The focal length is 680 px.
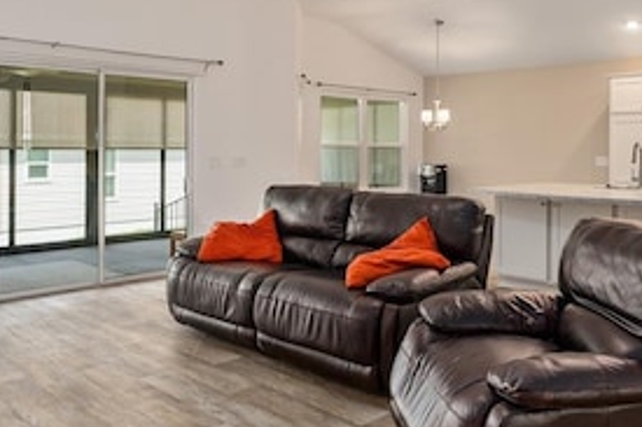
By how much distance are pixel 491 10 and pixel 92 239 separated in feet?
15.6

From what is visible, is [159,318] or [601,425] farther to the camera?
[159,318]

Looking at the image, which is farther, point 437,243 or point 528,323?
point 437,243

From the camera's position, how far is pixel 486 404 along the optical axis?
2058mm

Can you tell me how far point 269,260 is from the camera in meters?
4.64

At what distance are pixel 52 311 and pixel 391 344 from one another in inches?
120

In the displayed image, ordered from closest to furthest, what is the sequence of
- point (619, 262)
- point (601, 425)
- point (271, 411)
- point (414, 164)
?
point (601, 425) < point (619, 262) < point (271, 411) < point (414, 164)

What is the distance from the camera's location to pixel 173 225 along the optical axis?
6.82 metres

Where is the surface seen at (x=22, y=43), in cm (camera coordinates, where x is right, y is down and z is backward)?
(-233, -138, -560)

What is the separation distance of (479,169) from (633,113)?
8.76 feet

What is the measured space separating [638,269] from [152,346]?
305cm

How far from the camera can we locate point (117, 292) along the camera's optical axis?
600 centimetres

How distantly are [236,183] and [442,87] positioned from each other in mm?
4302

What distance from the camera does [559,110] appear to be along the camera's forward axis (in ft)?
28.0

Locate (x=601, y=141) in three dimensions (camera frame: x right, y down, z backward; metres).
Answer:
(3.54, -0.91, -8.12)

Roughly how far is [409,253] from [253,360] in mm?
1133

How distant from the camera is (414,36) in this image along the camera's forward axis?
8.60 meters

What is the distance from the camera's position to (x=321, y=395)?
355cm

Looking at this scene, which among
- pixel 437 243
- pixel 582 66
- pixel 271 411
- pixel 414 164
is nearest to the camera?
pixel 271 411

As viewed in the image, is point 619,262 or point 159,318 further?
point 159,318

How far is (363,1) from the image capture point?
728 cm

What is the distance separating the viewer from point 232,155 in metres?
6.95

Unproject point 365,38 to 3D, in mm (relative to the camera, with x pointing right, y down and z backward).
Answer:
(624, -2378, -8959)
